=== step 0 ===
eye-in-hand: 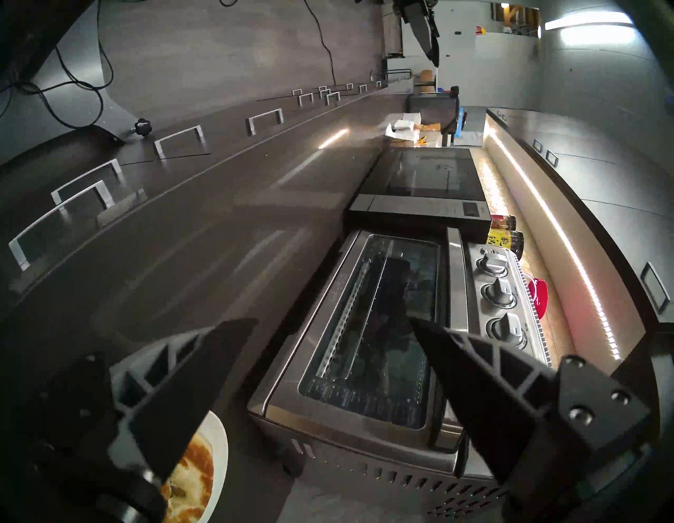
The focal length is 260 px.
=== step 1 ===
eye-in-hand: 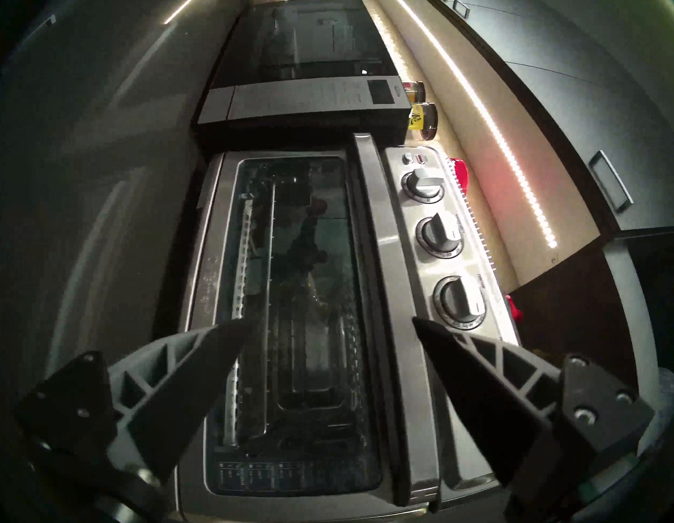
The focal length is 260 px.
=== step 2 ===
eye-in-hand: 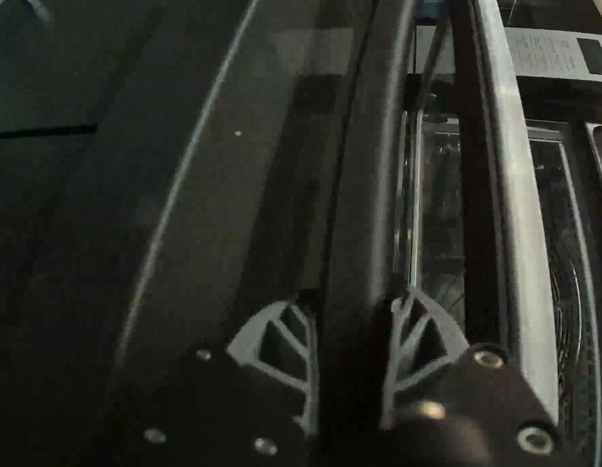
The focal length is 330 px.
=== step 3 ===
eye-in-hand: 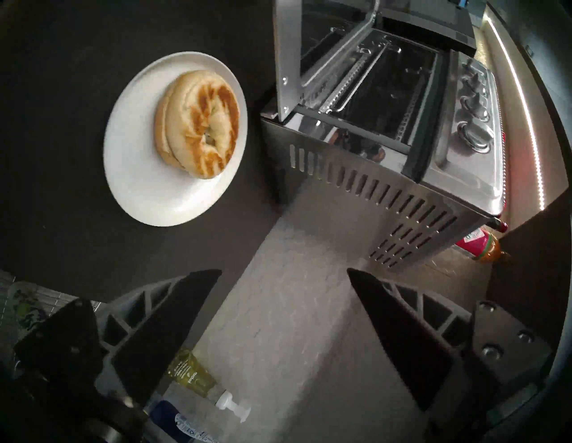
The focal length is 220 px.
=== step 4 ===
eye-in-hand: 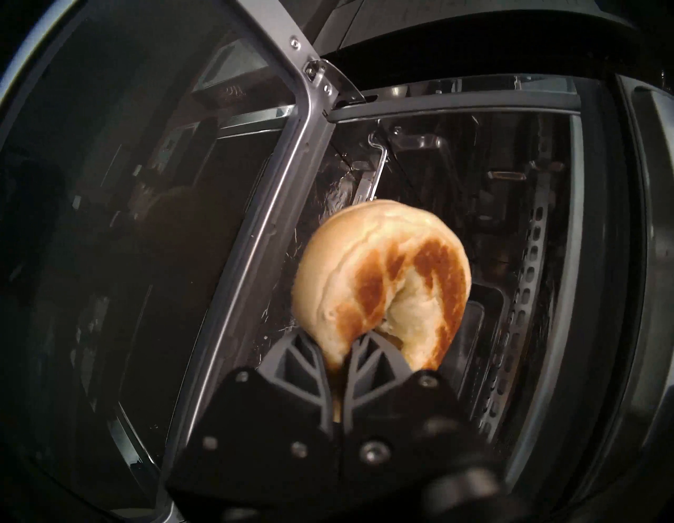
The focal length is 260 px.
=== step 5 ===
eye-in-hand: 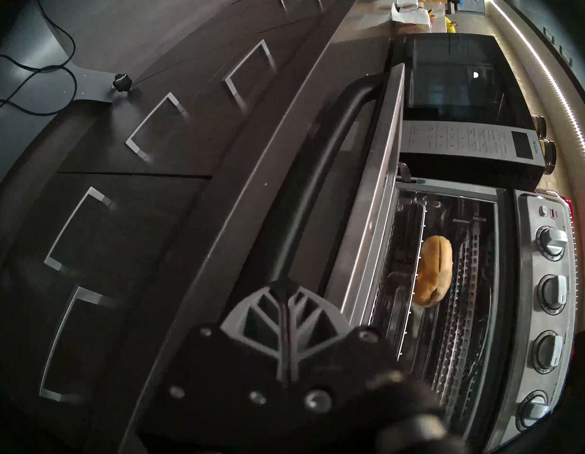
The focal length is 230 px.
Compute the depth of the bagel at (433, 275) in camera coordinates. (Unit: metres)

~0.299 m

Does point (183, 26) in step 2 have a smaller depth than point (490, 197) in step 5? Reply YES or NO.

YES

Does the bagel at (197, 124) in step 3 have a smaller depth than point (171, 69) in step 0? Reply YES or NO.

YES

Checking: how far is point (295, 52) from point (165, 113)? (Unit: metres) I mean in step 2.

~0.078 m

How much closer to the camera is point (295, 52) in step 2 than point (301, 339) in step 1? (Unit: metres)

0.081 m

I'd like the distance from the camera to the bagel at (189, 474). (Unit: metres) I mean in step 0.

~0.162 m

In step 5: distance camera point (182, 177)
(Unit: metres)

~0.213 m

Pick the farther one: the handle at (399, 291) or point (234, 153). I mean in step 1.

point (234, 153)

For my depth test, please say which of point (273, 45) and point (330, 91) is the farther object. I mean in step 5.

point (273, 45)

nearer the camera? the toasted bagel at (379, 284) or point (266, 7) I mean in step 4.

the toasted bagel at (379, 284)

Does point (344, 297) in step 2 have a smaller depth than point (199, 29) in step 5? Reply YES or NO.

YES

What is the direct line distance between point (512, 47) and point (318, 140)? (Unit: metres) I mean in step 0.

~5.517 m

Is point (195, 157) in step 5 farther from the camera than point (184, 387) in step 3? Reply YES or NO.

NO

